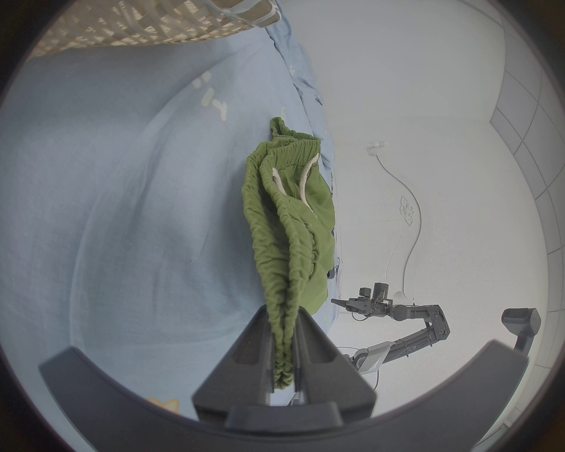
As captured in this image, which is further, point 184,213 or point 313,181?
point 313,181

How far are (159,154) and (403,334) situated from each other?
48.71 inches

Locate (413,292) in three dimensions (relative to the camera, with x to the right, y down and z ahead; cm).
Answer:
(81.8, 41.8, 72.2)

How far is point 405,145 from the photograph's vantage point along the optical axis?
106.4 centimetres

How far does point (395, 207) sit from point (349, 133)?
95.9 cm

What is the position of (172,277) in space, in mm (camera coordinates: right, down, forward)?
(-66, 31, 76)

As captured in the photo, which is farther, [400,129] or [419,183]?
[400,129]

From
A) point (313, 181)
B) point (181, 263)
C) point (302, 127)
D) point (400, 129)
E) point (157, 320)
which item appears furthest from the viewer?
point (400, 129)

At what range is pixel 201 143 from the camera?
0.100 m

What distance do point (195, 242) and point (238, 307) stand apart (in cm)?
7.3

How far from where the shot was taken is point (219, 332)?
0.331 feet

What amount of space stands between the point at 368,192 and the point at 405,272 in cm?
62.9

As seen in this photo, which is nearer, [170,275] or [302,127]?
[170,275]

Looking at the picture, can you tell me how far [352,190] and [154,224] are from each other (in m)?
1.264

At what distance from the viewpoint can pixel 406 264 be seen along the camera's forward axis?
2.619ft

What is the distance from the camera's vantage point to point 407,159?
101.6 centimetres

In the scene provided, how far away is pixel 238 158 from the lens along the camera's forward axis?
14.3 centimetres

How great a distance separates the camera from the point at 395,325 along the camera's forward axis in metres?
0.688

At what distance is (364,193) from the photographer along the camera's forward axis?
1.081 m

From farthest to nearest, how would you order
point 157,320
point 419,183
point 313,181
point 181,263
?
1. point 419,183
2. point 313,181
3. point 181,263
4. point 157,320

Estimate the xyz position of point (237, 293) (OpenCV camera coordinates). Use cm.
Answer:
(-4.1, 6.1, 12.9)

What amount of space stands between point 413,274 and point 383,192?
618 mm

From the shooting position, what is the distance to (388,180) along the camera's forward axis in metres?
1.028
